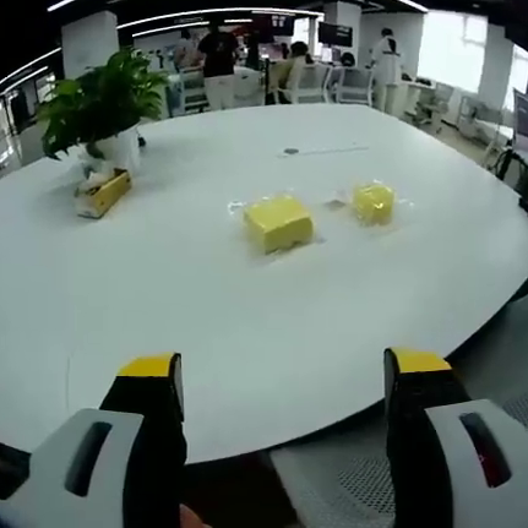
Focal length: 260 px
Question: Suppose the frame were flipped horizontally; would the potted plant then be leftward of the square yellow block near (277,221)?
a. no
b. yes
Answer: a.

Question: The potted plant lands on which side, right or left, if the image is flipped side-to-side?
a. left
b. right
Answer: b.

